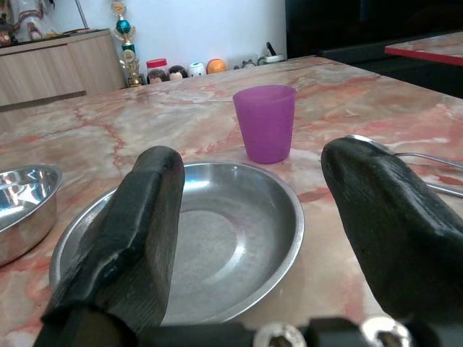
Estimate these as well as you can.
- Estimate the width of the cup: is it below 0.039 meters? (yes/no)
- no
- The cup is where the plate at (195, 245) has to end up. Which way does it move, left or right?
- right
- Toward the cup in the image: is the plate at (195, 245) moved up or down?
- up
